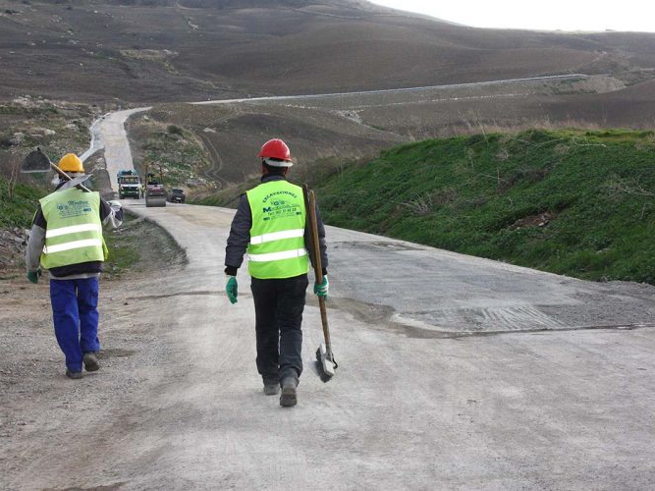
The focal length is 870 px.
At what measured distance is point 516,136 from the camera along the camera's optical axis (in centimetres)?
2855

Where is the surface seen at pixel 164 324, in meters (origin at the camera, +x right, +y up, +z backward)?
(-2.15, -1.04, -11.54)

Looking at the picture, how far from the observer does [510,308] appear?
11509 millimetres

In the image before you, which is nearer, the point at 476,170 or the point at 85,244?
the point at 85,244

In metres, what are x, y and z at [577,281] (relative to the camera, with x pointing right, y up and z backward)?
(4.18, -0.60, -14.49)

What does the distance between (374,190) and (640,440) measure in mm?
27632

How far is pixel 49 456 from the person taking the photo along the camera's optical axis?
5998mm

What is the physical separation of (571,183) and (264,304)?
15.7 metres

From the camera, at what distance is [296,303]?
7.32m

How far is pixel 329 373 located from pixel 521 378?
66.4 inches

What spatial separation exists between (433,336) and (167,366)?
301cm

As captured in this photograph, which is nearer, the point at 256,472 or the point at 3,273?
the point at 256,472

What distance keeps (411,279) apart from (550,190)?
822 cm

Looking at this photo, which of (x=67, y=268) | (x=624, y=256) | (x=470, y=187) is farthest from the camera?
(x=470, y=187)

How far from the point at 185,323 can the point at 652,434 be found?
6.91 meters

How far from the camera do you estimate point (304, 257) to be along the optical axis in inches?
290

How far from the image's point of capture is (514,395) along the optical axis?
7.04 meters

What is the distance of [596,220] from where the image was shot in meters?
18.4

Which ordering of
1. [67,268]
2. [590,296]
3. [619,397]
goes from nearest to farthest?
1. [619,397]
2. [67,268]
3. [590,296]

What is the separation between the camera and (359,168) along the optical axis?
39.9 metres

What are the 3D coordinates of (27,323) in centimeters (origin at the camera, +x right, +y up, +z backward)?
(-397, -104, -1161)

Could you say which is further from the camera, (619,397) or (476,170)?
(476,170)

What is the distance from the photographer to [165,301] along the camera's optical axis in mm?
13745
